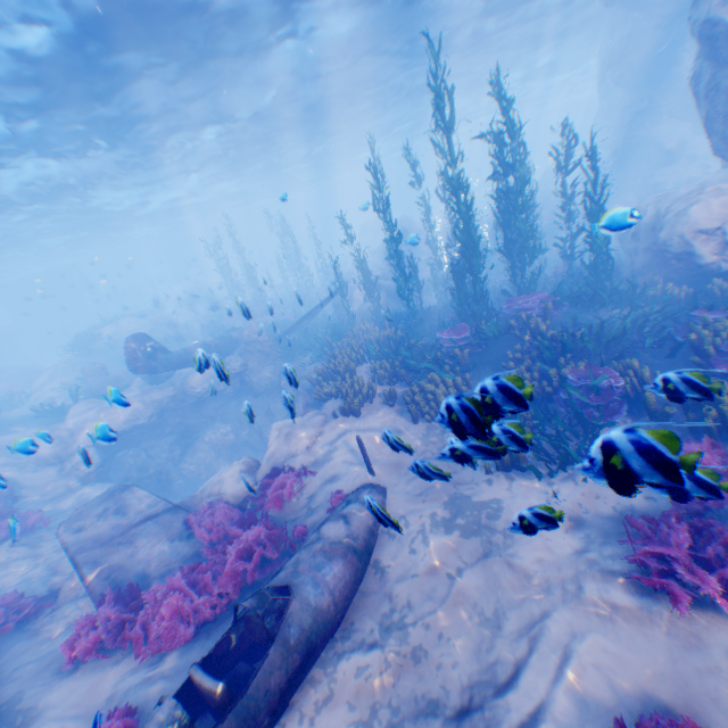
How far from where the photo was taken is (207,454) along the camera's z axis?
17641 millimetres

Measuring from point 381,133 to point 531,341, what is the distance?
3525cm

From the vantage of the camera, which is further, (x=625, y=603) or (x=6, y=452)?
(x=6, y=452)

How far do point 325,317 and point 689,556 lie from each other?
68.2 ft

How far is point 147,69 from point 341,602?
1892 centimetres

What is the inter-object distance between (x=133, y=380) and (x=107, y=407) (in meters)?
6.47

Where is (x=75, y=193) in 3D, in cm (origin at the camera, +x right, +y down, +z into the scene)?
(-2060, -1215, 2600)

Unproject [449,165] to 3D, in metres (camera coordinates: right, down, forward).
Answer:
(2.36, -5.46, 10.01)

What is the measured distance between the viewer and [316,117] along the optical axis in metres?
25.7

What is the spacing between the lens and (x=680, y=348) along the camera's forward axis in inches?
323

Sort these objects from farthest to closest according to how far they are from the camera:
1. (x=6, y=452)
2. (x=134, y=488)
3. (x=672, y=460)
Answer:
(x=6, y=452)
(x=134, y=488)
(x=672, y=460)

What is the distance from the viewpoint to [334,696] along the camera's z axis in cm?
445

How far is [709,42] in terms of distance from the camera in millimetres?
9328

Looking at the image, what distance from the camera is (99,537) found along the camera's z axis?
7844mm

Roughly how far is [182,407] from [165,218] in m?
39.5

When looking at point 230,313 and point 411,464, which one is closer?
point 411,464

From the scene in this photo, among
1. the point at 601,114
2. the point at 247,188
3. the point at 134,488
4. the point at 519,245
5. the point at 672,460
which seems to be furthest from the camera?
the point at 247,188

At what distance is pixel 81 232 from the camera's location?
39.5 meters

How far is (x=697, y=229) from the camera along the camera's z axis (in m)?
9.82

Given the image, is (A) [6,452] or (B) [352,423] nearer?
(B) [352,423]

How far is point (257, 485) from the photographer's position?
9.05m

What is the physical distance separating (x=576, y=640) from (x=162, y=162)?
31.4m

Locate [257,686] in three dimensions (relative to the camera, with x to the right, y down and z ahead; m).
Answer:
(-1.23, 3.74, 4.22)
